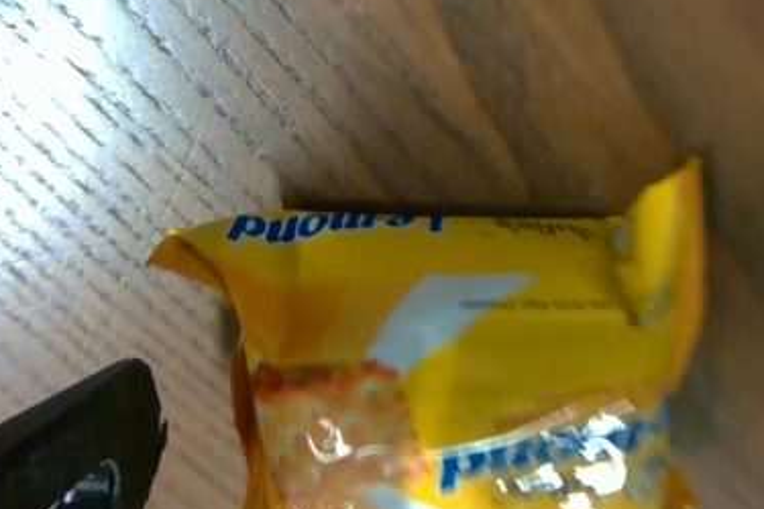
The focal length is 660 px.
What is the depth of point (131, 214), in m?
0.100
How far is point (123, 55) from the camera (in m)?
0.092
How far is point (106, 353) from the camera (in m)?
0.108
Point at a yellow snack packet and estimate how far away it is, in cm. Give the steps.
Location: (463, 353)
Edges: (236, 401), (691, 346)
Size in pixels = √((691 − 236)² + (401 − 346)²) = 458 px
True size ≈ 6.1 cm
Depth = focal length × true size / size in pixels = 660 × 6.1 / 458 = 8.8 cm
